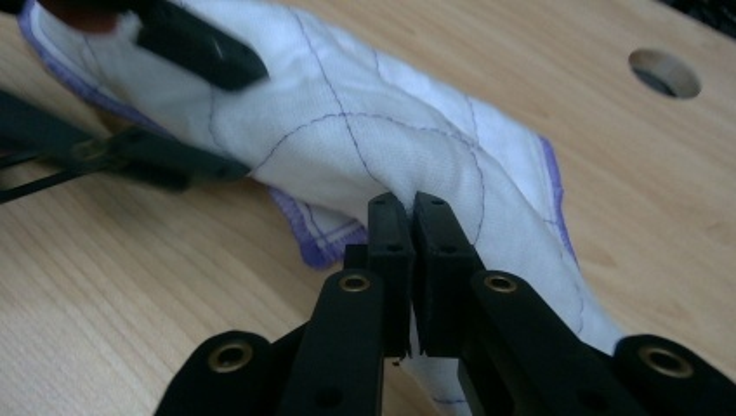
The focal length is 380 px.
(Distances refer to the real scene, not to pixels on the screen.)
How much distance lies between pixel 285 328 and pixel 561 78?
0.224 meters

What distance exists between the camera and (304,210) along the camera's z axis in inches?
5.85

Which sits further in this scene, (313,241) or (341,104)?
(313,241)

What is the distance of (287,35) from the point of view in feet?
0.468

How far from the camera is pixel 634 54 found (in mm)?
268

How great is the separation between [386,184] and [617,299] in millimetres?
133

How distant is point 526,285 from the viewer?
6.9cm

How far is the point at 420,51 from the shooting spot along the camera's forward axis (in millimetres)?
235

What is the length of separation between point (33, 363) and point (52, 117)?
8.8 centimetres

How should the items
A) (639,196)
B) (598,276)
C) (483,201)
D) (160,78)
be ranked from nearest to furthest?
(483,201) < (160,78) < (598,276) < (639,196)

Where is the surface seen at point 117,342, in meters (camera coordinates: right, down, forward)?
(-0.091, 0.049, 0.136)

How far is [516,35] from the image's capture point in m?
0.257

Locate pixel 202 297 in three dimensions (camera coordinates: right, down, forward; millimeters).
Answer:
(-65, 35, 147)

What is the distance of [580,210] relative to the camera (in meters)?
0.191

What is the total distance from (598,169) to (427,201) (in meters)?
0.155

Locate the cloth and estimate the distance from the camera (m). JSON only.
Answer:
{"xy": [391, 130], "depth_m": 0.110}

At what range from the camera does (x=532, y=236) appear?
131 millimetres

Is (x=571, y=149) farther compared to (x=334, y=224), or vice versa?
(x=571, y=149)
